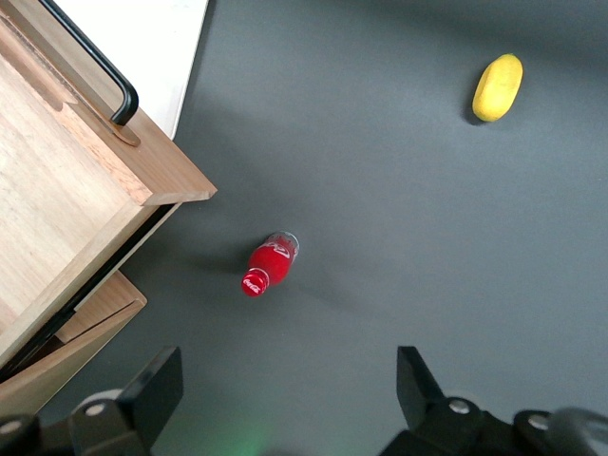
Straight-line distance, the point at 118,49 to the red bottle at pixel 269,266 in cm?
41.4 cm

Of the red bottle at pixel 269,266 and the point at 349,277, which lies nearer to the camera?
the red bottle at pixel 269,266

what is distance of the point at 387,16 to the camera
[cm]
51.8 cm

What distance is the point at 235,107 from the camera at in cm?
55.6 cm

Say which is nearer to the lens: the point at 27,97 or the point at 118,49.
the point at 27,97

